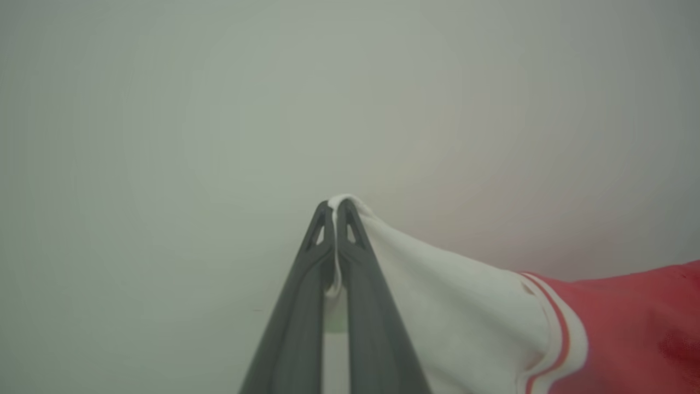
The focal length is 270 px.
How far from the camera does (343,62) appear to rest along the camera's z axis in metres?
0.23

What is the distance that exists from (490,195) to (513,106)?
91mm

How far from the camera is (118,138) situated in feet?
0.78

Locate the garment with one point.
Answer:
(464, 306)

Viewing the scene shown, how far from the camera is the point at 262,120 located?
0.24 m

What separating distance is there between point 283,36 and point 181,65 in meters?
0.09

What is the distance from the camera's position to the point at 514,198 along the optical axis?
268mm

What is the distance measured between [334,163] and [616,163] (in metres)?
0.29

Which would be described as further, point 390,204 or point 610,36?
point 610,36

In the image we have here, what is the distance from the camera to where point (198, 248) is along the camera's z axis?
27.0 centimetres

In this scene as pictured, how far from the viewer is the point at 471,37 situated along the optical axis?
298 millimetres

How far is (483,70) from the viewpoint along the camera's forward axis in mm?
300

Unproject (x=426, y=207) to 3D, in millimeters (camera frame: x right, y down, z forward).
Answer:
(79, 19, 266)

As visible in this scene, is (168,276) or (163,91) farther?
(168,276)

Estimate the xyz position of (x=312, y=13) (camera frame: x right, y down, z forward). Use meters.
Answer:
(-0.031, -0.158, 0.236)

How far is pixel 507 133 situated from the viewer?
25.0 cm

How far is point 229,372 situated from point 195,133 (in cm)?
28.4

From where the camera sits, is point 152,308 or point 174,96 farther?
point 152,308
